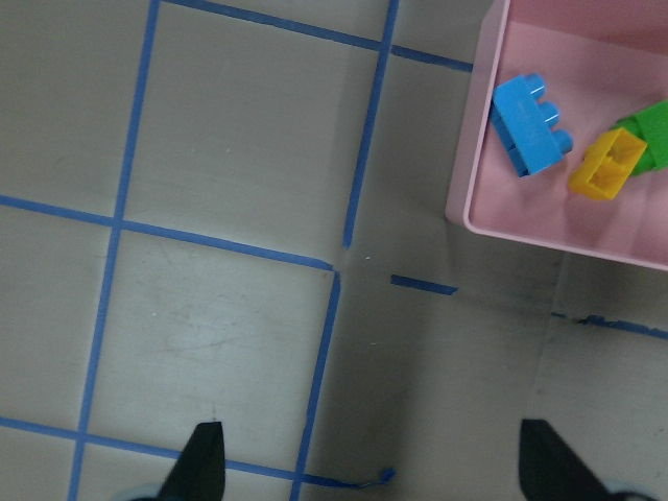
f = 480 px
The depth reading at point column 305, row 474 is 21.1 inches.
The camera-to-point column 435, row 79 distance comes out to 20.1 inches.
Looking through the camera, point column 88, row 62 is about 19.5 inches away.
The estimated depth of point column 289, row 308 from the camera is 20.6 inches.
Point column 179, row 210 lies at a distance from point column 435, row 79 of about 12.0 inches.
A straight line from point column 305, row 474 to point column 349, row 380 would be 4.6 inches long.
